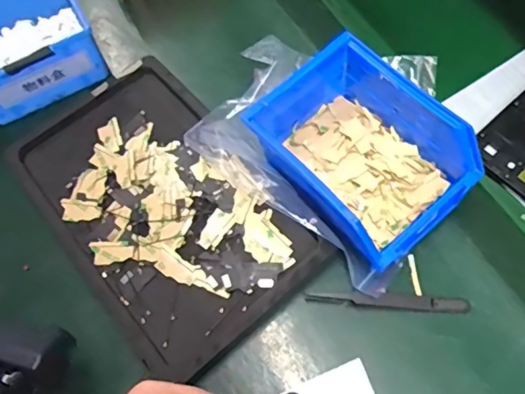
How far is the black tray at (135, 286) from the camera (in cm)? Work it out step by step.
Opposite edges: (64, 114), (254, 331)
True size across the view ≈ 22.5 cm
Size in pixels = √((254 - 64)² + (331 - 114)²) = 288 px
Focal length ≈ 500 px
Depth = focal length · true size / size in pixels = 500 · 22.5 / 288 = 39.1 cm
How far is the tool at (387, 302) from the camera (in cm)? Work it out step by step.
Opposite edges: (304, 295), (471, 307)
True size across the view ≈ 11.9 cm
Size in pixels = √((471 - 304)² + (307 - 295)²) = 167 px
Depth = focal length · true size / size in pixels = 500 · 11.9 / 167 = 35.6 cm
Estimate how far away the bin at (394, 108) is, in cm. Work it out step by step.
Opposite edges: (294, 72), (442, 220)
True size across the view ≈ 15.8 cm
Size in pixels = √((442 - 294)² + (220 - 72)²) = 209 px
Depth = focal length · true size / size in pixels = 500 · 15.8 / 209 = 37.8 cm
